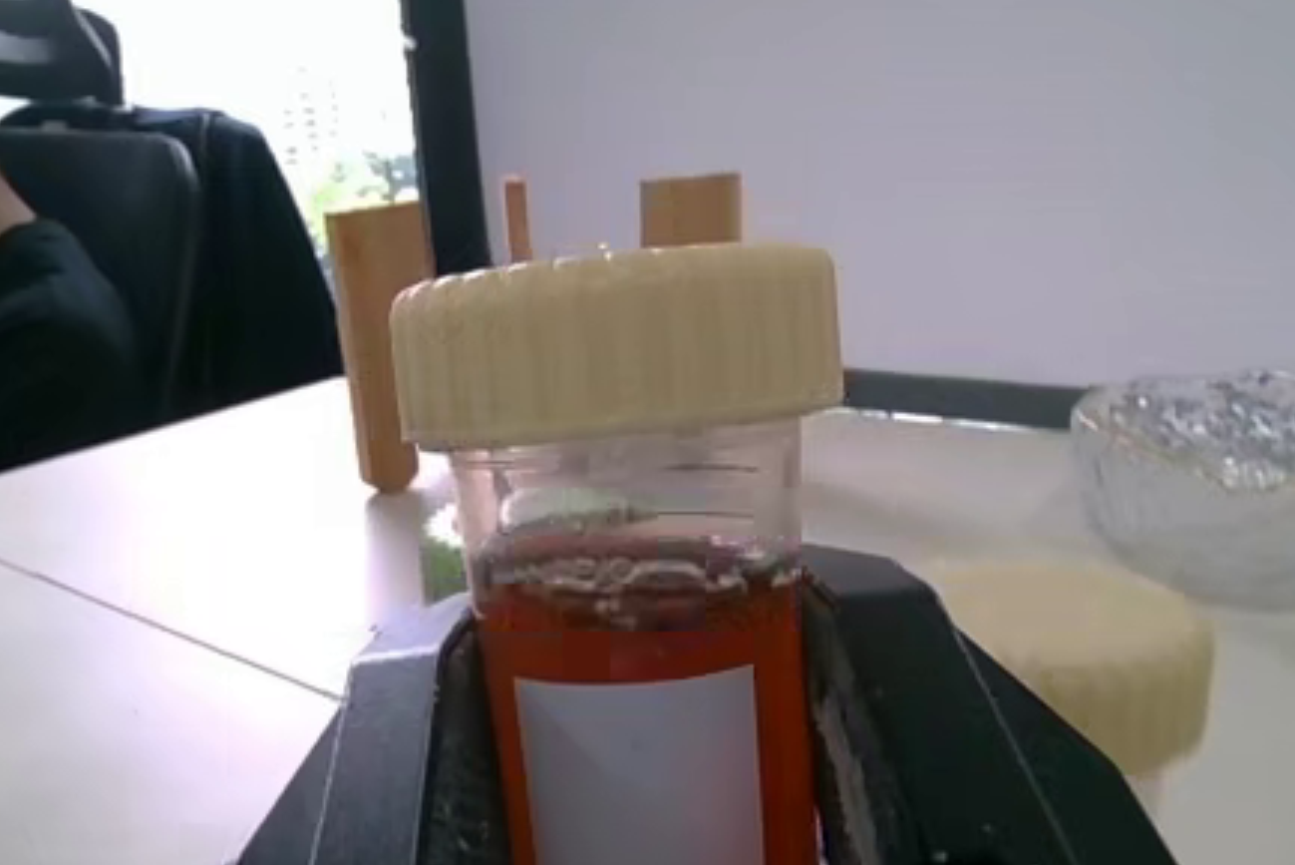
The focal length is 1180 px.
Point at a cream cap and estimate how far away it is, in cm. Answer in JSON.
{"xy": [698, 336], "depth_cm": 7.6}
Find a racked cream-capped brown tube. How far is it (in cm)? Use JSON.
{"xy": [617, 402], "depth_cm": 7.7}
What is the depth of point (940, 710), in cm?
7.2
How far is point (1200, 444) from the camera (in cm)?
39.2
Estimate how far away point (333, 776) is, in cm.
7.5
